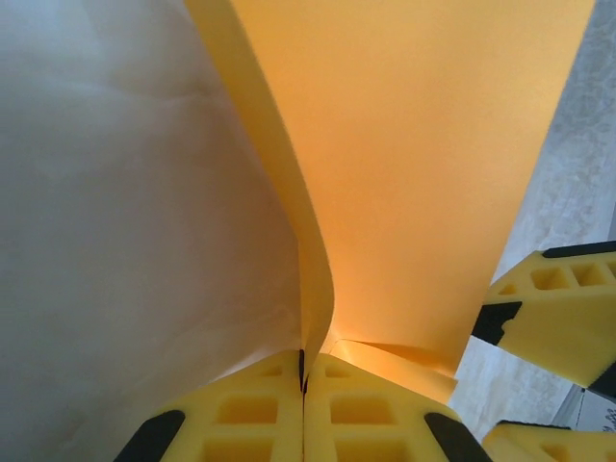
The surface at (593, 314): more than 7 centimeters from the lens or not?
yes
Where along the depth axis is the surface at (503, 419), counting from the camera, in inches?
11.9 inches
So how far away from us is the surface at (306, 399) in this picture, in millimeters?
67 millimeters
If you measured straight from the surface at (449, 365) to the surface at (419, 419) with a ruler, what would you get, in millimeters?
86 millimeters
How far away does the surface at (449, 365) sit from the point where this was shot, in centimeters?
13.7 centimeters
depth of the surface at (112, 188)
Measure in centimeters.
7.1 centimeters
